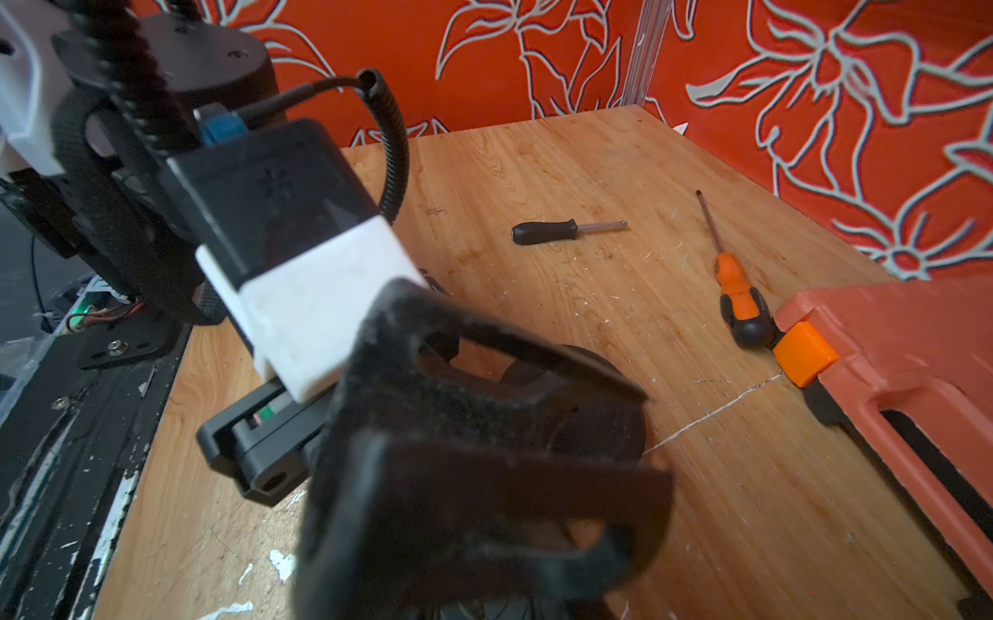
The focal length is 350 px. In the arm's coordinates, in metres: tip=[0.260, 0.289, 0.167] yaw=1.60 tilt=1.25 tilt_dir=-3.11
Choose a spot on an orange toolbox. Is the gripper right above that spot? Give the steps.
Orange toolbox: at (884, 352)
Going straight down, the gripper lands at: (484, 593)
Gap right in the picture ≈ 0.274 m
Gap up in the picture ≈ 0.118 m
Picture right, in the arm's axes = (cos(yaw), sin(yaw)) = (cos(1.60), sin(1.60)) = (-0.029, 1.000)
Picture up, in the arm's axes = (-sin(yaw), cos(yaw)) = (-1.000, -0.029)
Move = gap right * picture right + gap up * picture up = 0.274 * (-0.029, 1.000) + 0.118 * (-1.000, -0.029) = (-0.126, 0.271) m
New position = tip + move = (0.260, 0.289) + (-0.126, 0.271) = (0.134, 0.560) m
Length of the move = sqrt((-0.126)^2 + 0.271^2) = 0.299 m
Lined up (within 0.02 m)? 0.299 >= 0.02, so no
